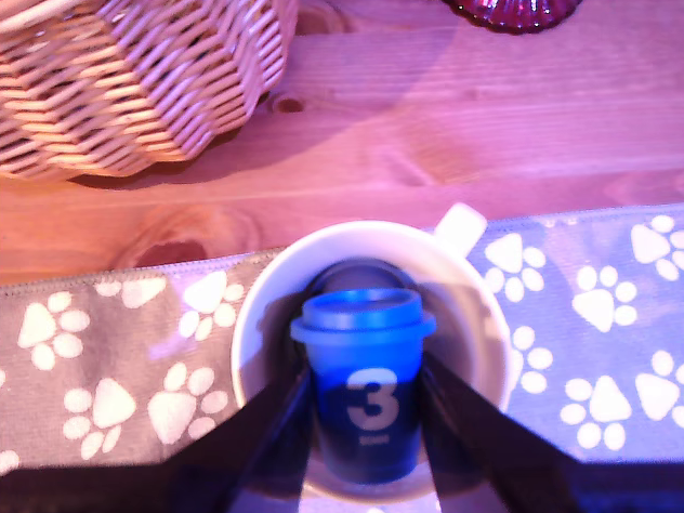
Who is nearer to the camera, the spot at (226, 451) or the spot at (154, 91)?

spot at (226, 451)

How distant is the spot at (84, 142) from the spot at (154, 91), in cm? Number only.

3.5

Farther one, the spot at (276, 172) or the spot at (233, 418)?

spot at (276, 172)

